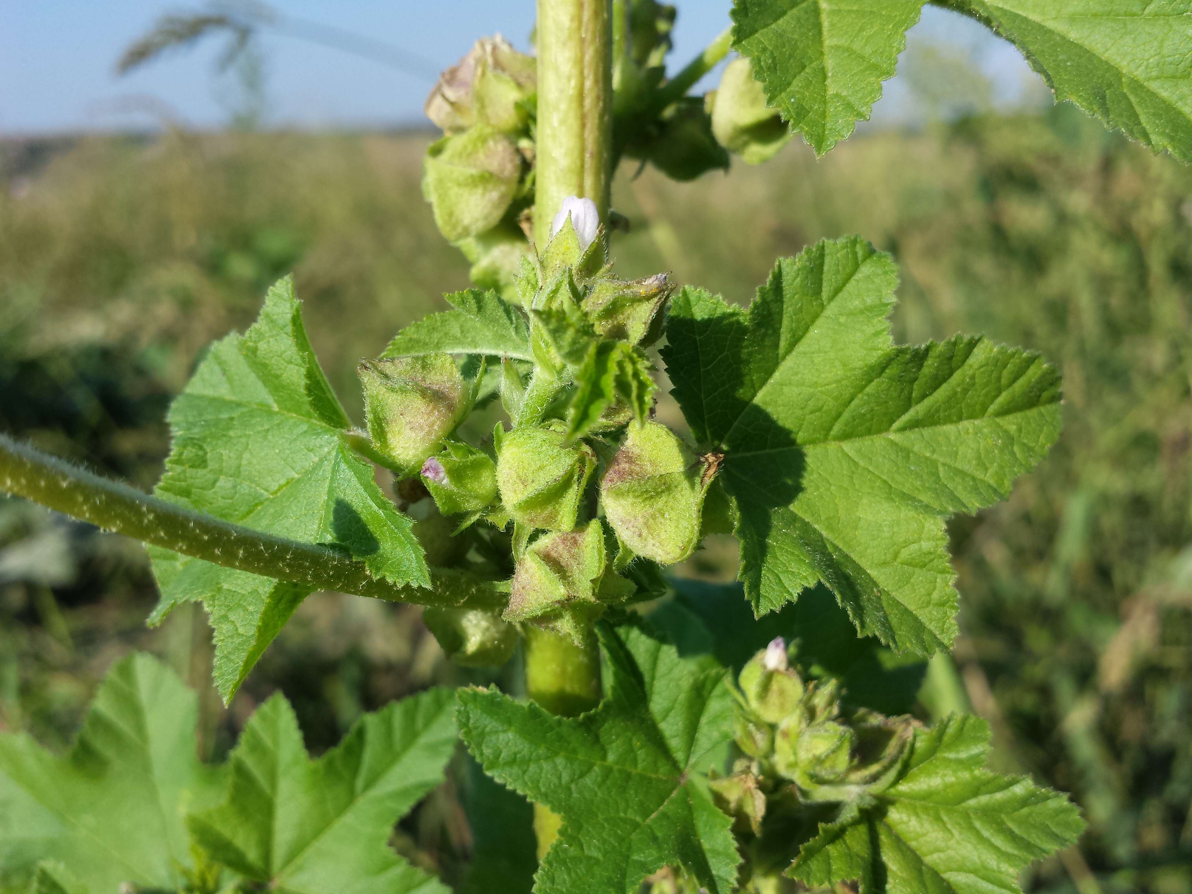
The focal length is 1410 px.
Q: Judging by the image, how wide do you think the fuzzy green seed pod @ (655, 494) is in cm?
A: approx. 1.1 cm
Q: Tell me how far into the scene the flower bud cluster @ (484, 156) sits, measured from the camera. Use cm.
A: approx. 13.9 cm
